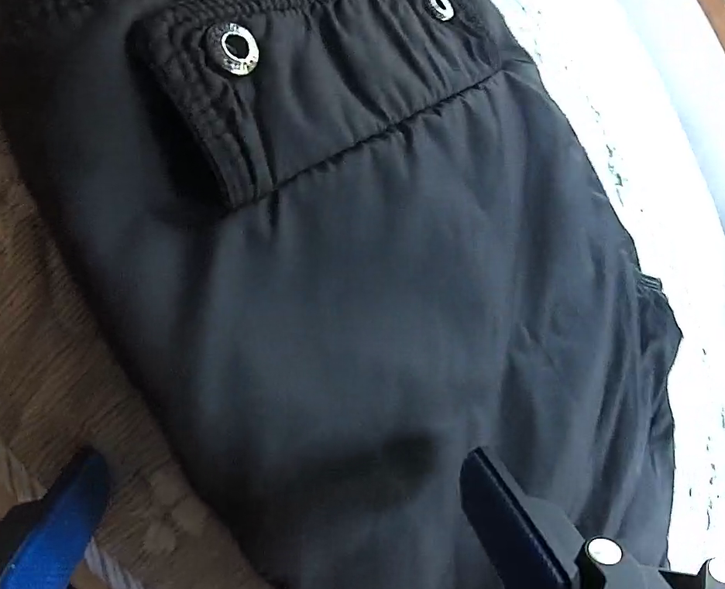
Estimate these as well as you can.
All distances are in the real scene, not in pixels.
How far from point 250,431 is point 94,484? Tell me briefly.
Roughly 3.8 centimeters.
How much distance lies between point 170,138 and point 149,151, point to point? Answer in a sentence.
I'd say 0.6 centimeters.
Can you tell how far point 250,431 is from the camera? Tell me briefly.
10.1 centimeters or so.
Depth of point 250,380 from the viewer? Tell me briefly.
10.1 centimeters.
Depth-wise, which is further back, point 252,526 or point 662,278? Answer in a sentence.
It's point 662,278.
